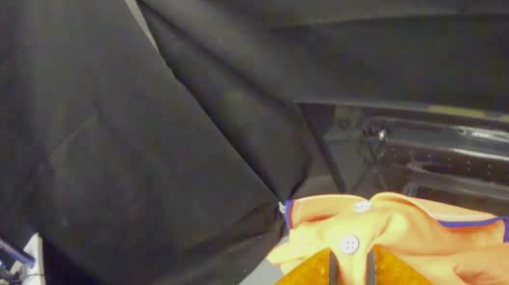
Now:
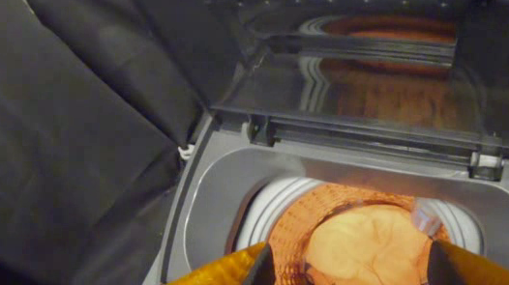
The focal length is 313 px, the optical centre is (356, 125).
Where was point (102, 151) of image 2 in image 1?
[209, 193]
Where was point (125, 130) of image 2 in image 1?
[235, 180]
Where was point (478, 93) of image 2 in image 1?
out of view
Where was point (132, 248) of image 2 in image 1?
[211, 278]
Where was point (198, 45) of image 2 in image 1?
[351, 161]
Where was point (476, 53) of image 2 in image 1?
out of view
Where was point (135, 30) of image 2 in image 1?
[260, 98]
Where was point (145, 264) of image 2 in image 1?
out of view
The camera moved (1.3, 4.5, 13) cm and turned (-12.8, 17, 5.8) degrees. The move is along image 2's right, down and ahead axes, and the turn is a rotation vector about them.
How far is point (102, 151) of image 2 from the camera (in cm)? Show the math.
Match in image 1: (209, 193)
Lens distortion: too large to triangulate
Depth: about 73.7 cm
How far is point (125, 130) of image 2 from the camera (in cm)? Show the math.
Match in image 1: (235, 180)
Lens distortion: too large to triangulate
Depth: about 78.9 cm
